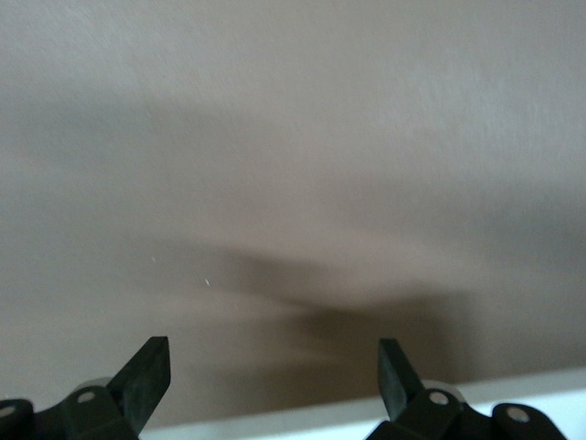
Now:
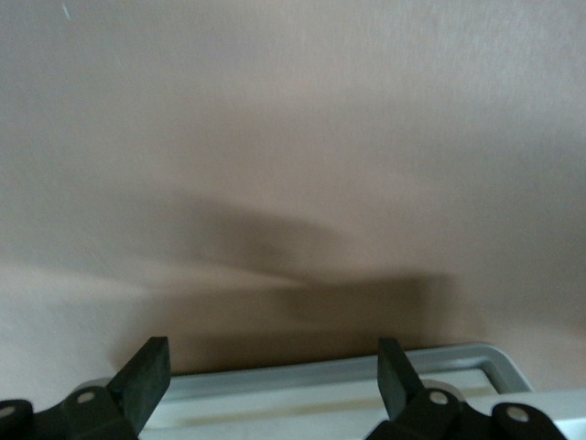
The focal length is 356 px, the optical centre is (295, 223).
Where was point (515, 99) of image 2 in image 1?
[514, 315]
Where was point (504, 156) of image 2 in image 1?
[513, 352]
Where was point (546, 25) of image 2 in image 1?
[525, 272]
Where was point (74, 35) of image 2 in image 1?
[209, 290]
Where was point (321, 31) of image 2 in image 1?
[371, 283]
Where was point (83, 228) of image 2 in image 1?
[193, 409]
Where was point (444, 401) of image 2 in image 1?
on the gripper
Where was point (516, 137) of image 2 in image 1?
[520, 339]
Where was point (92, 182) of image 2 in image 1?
[205, 378]
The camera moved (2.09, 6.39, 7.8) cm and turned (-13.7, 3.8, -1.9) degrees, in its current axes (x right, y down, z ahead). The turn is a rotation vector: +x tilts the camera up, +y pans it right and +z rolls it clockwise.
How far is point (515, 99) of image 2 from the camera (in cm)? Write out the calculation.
Same point in image 1: (514, 315)
Lens distortion: small
With the camera's turn undone = (514, 315) rotated by (13.7, -3.8, 1.9) degrees = (475, 232)
Parallax in y = 232 - 99 = 133 px
Pixels from centre = 232 - 223 = 9 px
Depth = (focal length * move down - pixels from centre * move ahead) / parallax = (356 * 6.39 - 9 * 7.8) / 133 = (2274.84 - 70.2) / 133 = 2204.64 / 133 = 16.6 cm
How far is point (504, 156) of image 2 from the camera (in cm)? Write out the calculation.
Same point in image 1: (513, 352)
Lens distortion: small
With the camera's turn undone = (513, 352) rotated by (13.7, -3.8, 1.9) degrees = (468, 265)
Parallax in y = 265 - 156 = 109 px
Pixels from centre = 265 - 223 = 42 px
Depth = (focal length * move down - pixels from centre * move ahead) / parallax = (356 * 6.39 - 42 * 7.8) / 109 = (2274.84 - 327.6) / 109 = 1947.24 / 109 = 17.9 cm
